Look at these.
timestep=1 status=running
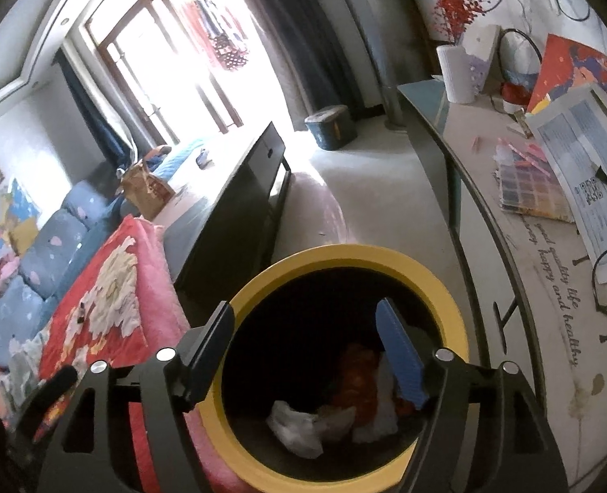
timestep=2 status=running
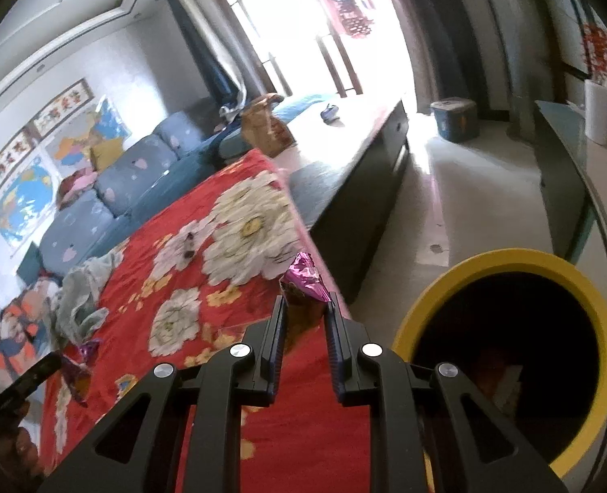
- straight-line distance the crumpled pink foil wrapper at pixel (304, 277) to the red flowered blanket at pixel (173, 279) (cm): 32.1
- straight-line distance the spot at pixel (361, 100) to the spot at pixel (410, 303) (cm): 116.5
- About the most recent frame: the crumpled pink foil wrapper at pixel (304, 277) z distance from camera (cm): 11.1
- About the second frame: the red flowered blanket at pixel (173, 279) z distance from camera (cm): 35.4
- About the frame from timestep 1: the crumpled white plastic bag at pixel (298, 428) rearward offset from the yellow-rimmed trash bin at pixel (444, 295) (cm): 3.8
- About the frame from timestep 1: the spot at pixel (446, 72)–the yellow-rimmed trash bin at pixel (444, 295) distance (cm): 75.3
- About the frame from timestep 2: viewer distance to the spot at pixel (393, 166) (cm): 108.2
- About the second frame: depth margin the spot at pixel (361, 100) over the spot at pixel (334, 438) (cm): 114.0
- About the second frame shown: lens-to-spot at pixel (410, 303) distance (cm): 77.9
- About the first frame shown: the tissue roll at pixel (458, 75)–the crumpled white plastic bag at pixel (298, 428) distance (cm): 92.5
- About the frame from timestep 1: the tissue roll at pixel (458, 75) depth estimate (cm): 51.8
